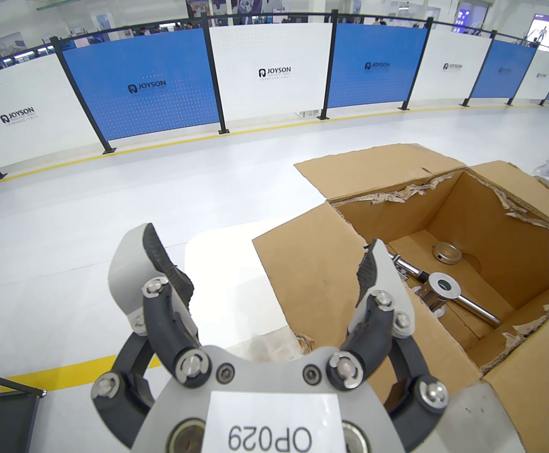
Which object, the surface at (377, 73) or the barrier panels at (142, 89), has more distance to the camera? Return JSON. Answer: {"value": "surface at (377, 73)"}
i need the depth for the surface at (438, 276)
Answer in metres. A rough figure will do. Return JSON. Answer: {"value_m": 0.3}
Now determine: the surface at (373, 120) or the surface at (70, 137), which is farther from the camera? Return JSON. Answer: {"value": "surface at (373, 120)"}
